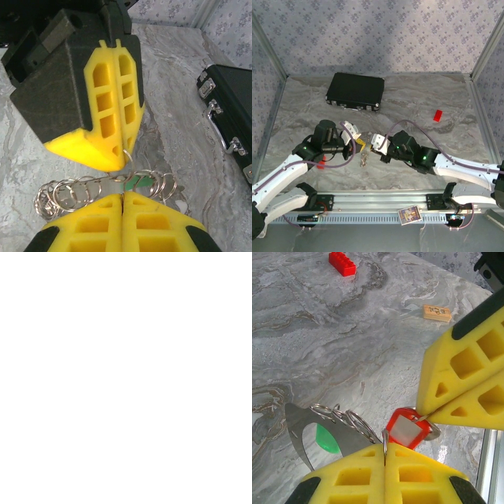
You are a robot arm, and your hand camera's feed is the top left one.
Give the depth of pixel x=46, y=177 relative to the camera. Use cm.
Close to 27.2 cm.

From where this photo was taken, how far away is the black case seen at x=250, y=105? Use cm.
About 39.1 cm.

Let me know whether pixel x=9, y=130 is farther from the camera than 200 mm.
Yes.

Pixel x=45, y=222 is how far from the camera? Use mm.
Depth: 240 mm.

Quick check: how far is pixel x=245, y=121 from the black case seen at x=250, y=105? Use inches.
Approximately 2.0 in.

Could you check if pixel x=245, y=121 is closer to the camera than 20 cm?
No.

